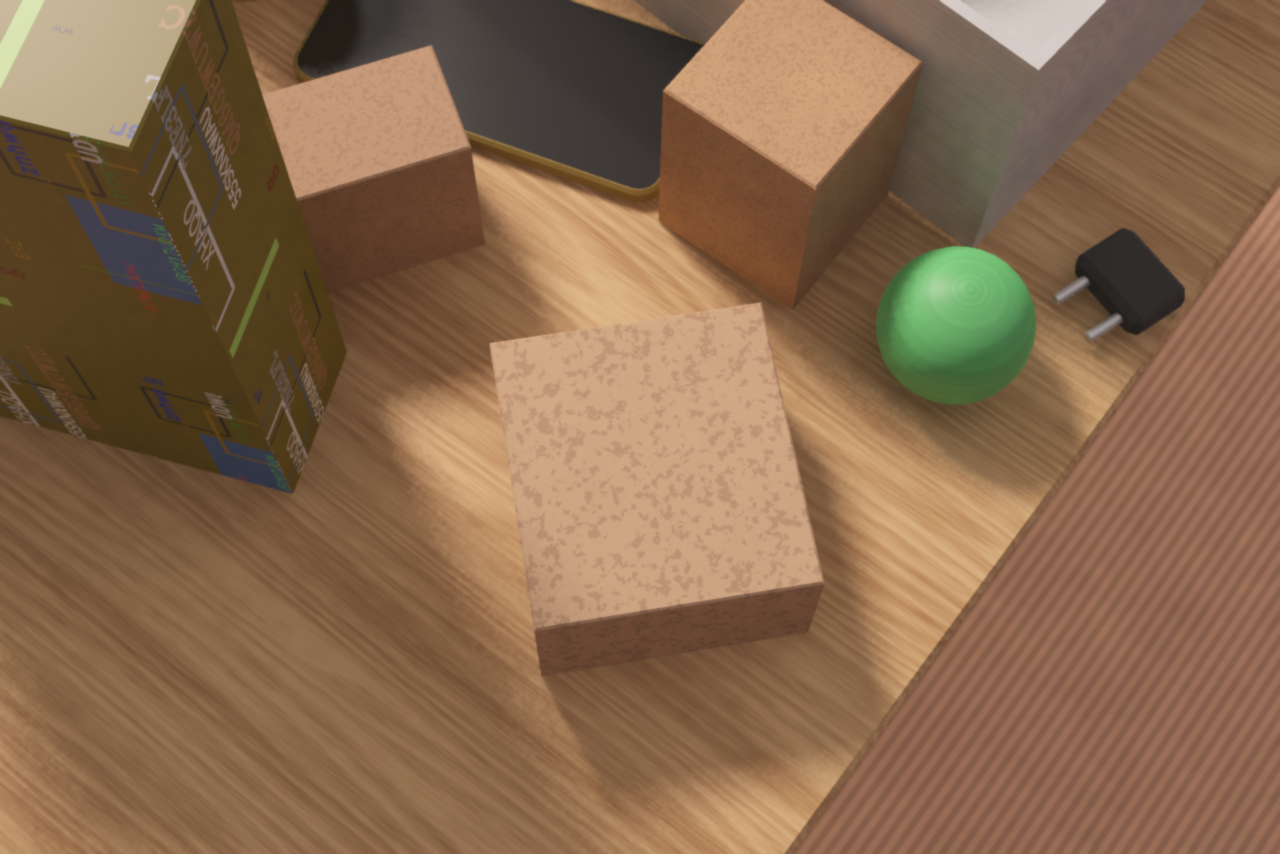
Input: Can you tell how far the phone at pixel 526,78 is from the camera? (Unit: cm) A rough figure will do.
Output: 70
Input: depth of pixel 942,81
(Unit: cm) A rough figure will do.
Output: 61
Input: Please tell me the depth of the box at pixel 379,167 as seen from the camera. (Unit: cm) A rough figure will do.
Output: 61
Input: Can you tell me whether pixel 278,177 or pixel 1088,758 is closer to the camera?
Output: pixel 278,177
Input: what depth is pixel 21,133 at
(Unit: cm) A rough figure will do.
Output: 43
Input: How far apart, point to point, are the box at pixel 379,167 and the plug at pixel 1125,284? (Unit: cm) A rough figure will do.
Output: 28
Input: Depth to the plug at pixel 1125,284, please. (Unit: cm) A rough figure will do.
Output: 66
